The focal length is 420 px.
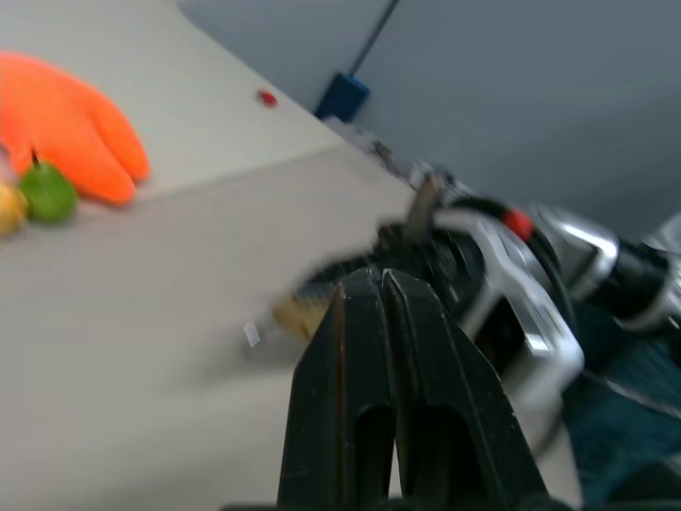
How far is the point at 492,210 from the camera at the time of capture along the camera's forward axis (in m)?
0.23

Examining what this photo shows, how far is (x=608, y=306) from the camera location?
328 millimetres

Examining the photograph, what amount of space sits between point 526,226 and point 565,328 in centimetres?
6.4

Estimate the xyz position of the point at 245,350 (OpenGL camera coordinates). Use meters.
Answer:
(-0.055, -0.053, -0.242)

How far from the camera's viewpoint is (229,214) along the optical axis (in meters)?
0.35

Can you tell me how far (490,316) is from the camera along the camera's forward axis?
19.4 cm

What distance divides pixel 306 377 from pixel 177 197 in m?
0.29

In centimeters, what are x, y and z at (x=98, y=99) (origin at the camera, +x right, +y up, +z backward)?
(-16.5, 10.8, -28.2)

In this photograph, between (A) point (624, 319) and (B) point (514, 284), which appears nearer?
(B) point (514, 284)

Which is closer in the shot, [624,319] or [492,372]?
[492,372]

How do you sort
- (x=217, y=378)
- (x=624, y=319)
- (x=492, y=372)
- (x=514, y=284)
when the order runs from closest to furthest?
(x=492, y=372) → (x=514, y=284) → (x=217, y=378) → (x=624, y=319)

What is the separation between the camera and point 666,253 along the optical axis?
31.7 centimetres

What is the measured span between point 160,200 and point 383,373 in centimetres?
28.9

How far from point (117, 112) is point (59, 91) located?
4.0 cm

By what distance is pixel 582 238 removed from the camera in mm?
301

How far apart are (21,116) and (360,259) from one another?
21.1 centimetres

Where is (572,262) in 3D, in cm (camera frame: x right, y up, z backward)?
(17.4, -0.3, -31.1)

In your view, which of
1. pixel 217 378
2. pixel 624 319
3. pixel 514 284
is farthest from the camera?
pixel 624 319

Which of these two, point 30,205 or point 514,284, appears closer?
point 514,284

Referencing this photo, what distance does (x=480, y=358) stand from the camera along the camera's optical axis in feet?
0.22

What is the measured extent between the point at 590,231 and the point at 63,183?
0.35 m

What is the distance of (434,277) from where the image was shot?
0.20 meters

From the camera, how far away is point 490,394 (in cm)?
6.3
